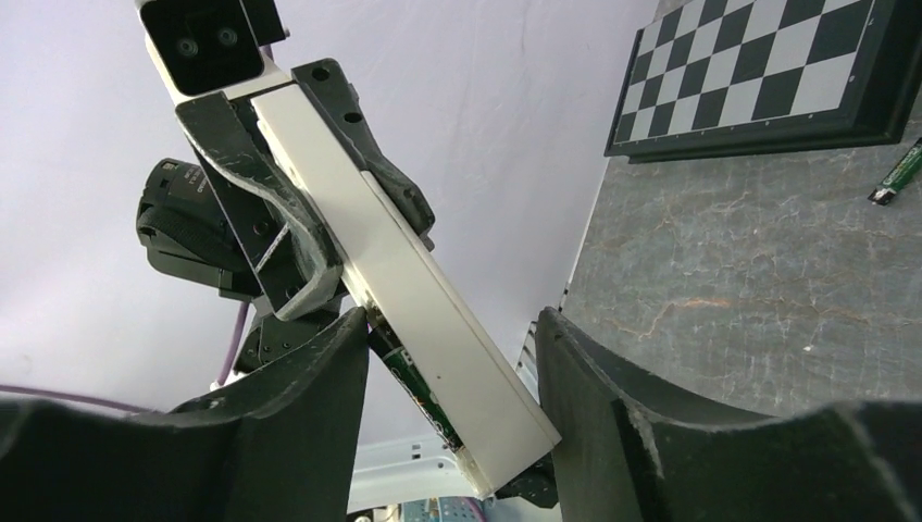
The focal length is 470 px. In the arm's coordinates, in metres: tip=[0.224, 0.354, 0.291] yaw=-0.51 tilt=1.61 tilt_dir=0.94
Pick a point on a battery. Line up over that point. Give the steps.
Battery: pixel (385, 345)
Spot straight below the gripper: (453, 315)
Offset right in the image ≈ -0.003 m
Offset up in the image ≈ -0.014 m
Image right, in the arm's axes = (cos(yaw), sin(yaw)) = (cos(-0.51), sin(-0.51)) = (0.873, -0.488)
Image up, in the arm's axes = (-sin(yaw), cos(yaw)) = (0.488, 0.873)
Move = offset right * image right + offset up * image up = -0.003 * (0.873, -0.488) + (-0.014) * (0.488, 0.873) = (-0.009, -0.011) m
Target = tip + move = (0.224, 0.354) + (-0.009, -0.011) = (0.215, 0.343) m
Distance to move = sqrt((-0.009)^2 + (-0.011)^2) = 0.014 m
Lined up already (within 0.02 m)? 0.014 < 0.02, so yes
